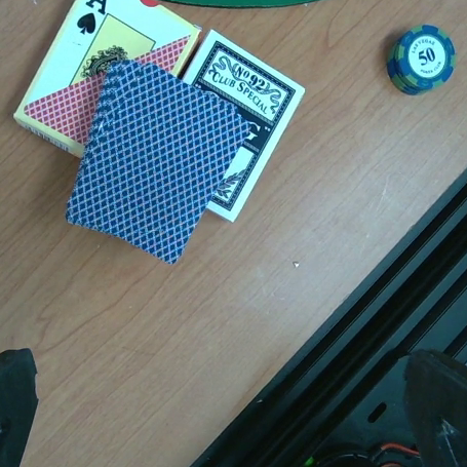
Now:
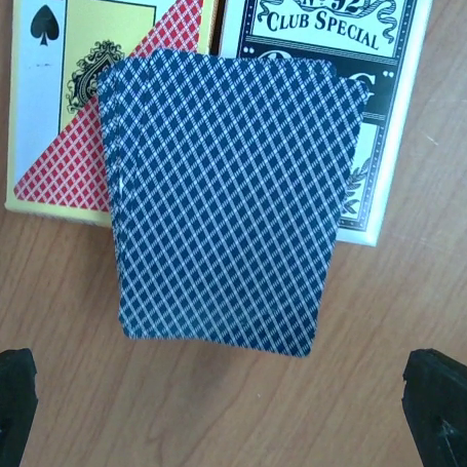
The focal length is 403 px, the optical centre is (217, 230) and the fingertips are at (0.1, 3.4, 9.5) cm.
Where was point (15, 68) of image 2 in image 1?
[58, 38]
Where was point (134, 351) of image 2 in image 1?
[55, 249]
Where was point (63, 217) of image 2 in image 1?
[49, 136]
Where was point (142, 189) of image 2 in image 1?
[112, 132]
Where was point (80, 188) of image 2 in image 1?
[69, 122]
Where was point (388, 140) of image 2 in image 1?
[257, 164]
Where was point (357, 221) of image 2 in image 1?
[227, 203]
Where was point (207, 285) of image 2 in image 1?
[129, 201]
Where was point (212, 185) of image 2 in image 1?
[153, 145]
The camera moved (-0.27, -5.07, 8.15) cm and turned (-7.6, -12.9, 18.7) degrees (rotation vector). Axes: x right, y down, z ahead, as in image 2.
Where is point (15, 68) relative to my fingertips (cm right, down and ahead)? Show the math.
In image 1: (58, 38)
Lens distortion: small
Corrected for the turn = (58, 38) rotated by (7.6, 12.9, -18.7) degrees = (88, 35)
Parallax in x = 88 - 15 = 73 px
Pixels from centre = 88 - 217 = -129 px
Depth = (focal length * move right - pixels from centre * move ahead) / parallax = (403 * (-0.27) - (-129) * 8.15) / 73 = (-108.81 - (-1051.35)) / 73 = 942.54 / 73 = 12.9 cm
Right of the camera = (x - centre x) * depth / focal length = (15 - 217) * 12.9 / 403 = -6.5 cm
Down from the camera = (y - centre y) * depth / focal length = (68 - 230) * 12.9 / 403 = -5.2 cm
Offset = (right, down, depth) - fingertips = (-6.5, -5.2, 12.9) - (0.1, 3.4, 9.5) = (-6.6, -8.6, 3.4) cm
Would the fingertips close on that exact spot? no
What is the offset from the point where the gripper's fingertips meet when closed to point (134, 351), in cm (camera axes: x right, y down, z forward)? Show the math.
In image 1: (55, 249)
Lens distortion: small
Corrected for the turn = (55, 249) rotated by (7.6, 12.9, -18.7) degrees = (157, 230)
Parallax in y = 230 - 351 = -121 px
Pixels from centre = 230 - 230 = 0 px
Depth = (focal length * move down - pixels from centre * move ahead) / parallax = (403 * (-5.07) - 0 * 8.15) / (-121) = (-2043.21 - 0) / (-121) = -2043.21 / (-121) = 16.9 cm
Right of the camera = (x - centre x) * depth / focal length = (134 - 217) * 16.9 / 403 = -3.5 cm
Down from the camera = (y - centre y) * depth / focal length = (351 - 230) * 16.9 / 403 = 5.1 cm
Offset = (right, down, depth) - fingertips = (-3.5, 5.1, 16.9) - (0.1, 3.4, 9.5) = (-3.6, 1.7, 7.4) cm
Would the fingertips close on that exact spot? no
